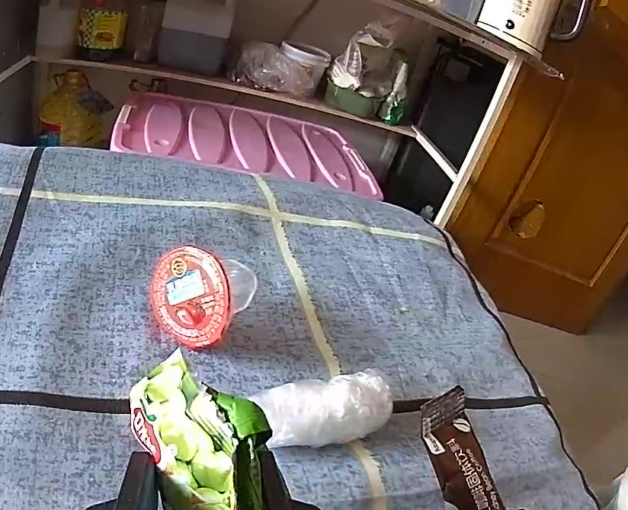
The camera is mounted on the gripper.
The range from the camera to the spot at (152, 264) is 0.250 m.
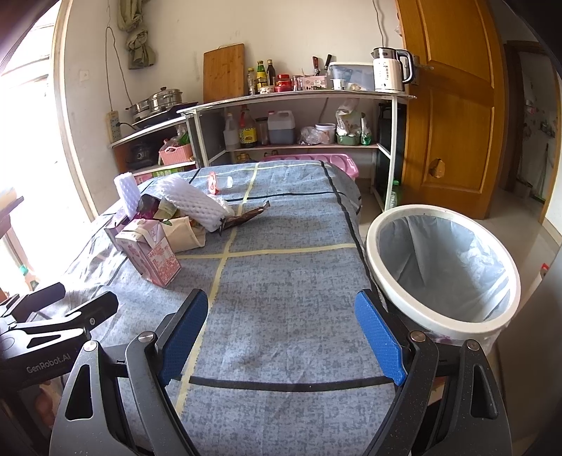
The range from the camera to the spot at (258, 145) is 1.305 m.
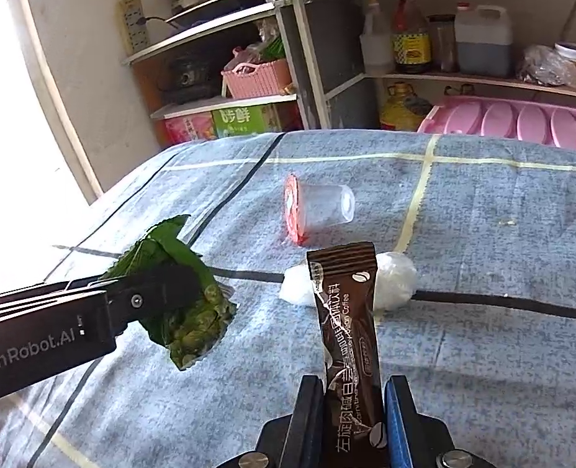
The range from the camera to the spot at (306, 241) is 0.263 m.
